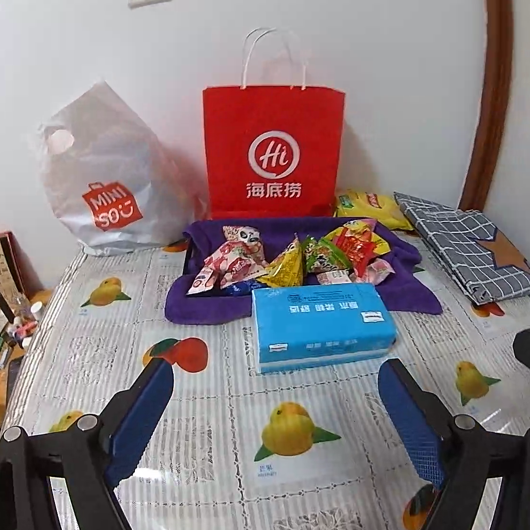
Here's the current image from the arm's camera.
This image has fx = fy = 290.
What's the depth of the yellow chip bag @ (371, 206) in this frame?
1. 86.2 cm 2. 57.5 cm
2.
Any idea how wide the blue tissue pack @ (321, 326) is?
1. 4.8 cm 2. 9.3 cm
2.
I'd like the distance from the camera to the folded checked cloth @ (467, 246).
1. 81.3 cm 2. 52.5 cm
2.
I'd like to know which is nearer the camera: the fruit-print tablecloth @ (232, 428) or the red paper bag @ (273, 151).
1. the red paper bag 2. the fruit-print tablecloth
2.
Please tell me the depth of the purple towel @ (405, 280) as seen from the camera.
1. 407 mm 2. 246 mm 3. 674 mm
1.
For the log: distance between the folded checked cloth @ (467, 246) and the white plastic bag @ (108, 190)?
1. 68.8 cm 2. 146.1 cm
1.
